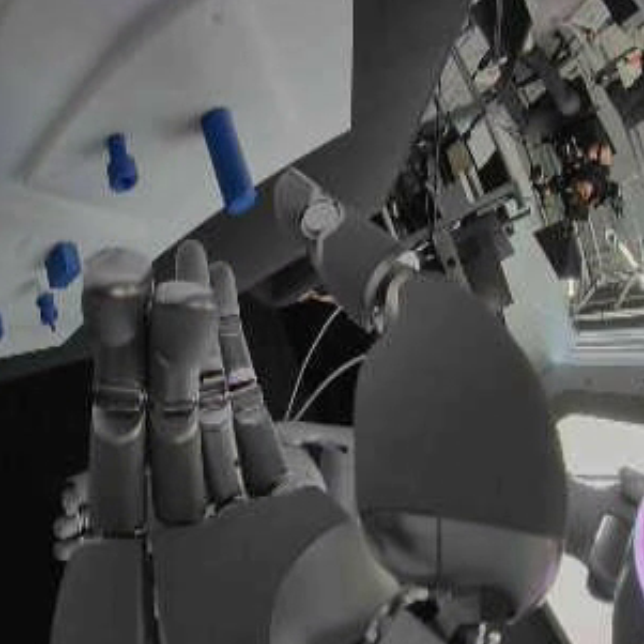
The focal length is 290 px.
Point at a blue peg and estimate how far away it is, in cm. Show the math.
Position in the image: (230, 161)
Edges: (213, 109), (243, 211)
Apparent size = sqrt((243 - 213)**2 + (211 - 109)**2) = 106 px
Real size ~ 4.5 cm
Distance = focal length * real size / apparent size = 290 * 4.5 / 106 = 12.3 cm
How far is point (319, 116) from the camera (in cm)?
18.3
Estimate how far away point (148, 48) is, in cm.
7.6
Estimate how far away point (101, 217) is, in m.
0.151
